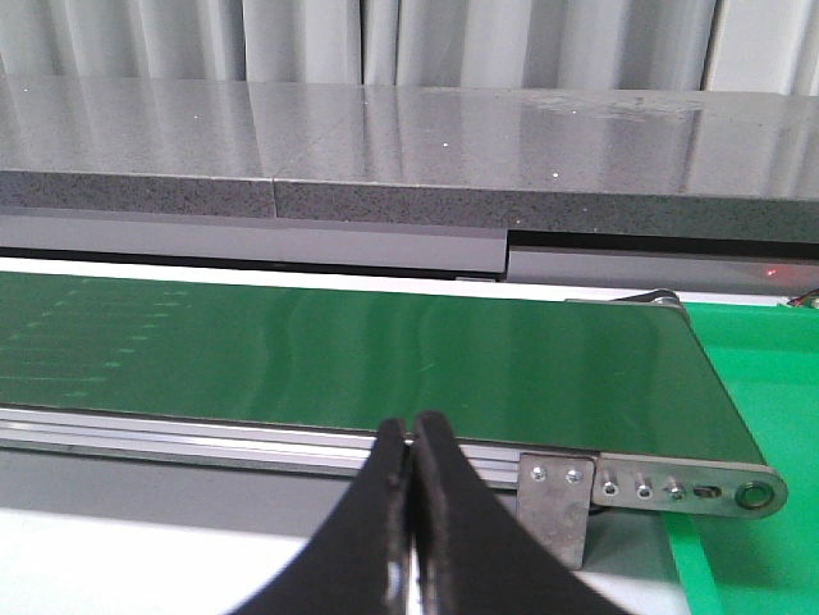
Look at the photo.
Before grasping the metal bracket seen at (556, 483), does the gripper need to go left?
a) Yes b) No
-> b)
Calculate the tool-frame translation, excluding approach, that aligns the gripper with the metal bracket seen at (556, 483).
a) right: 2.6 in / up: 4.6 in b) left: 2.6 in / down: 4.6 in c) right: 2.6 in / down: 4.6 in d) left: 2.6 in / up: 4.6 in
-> c)
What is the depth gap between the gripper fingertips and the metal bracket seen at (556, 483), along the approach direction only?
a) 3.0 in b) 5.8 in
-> b)
